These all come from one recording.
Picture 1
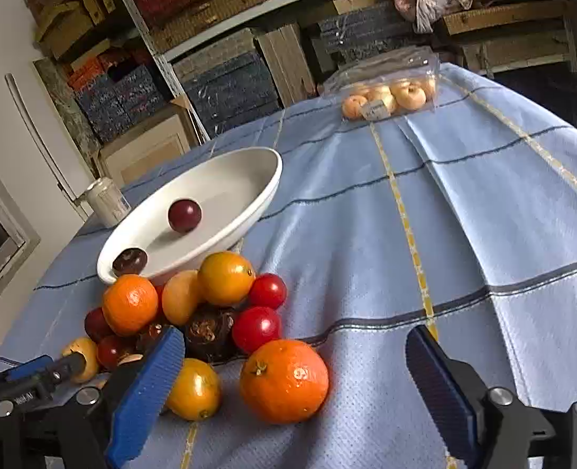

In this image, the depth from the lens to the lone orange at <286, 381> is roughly 142 mm.
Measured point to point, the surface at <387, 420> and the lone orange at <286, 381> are 55 mm apart.
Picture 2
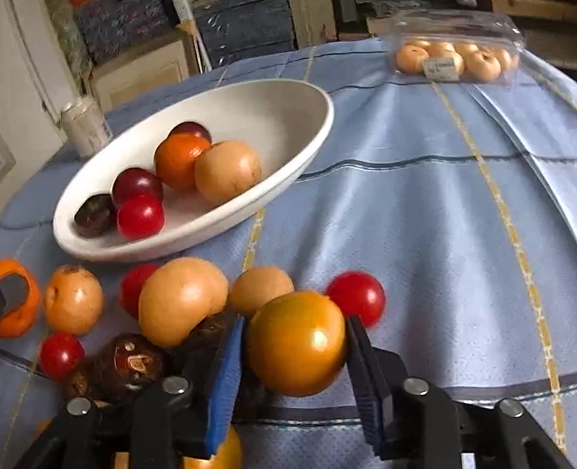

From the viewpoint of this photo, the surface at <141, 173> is 216 mm away.
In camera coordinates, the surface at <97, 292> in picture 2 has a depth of 176 mm.
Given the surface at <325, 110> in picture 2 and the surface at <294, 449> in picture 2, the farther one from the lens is the surface at <325, 110> in picture 2.
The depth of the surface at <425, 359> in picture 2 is 120 mm.
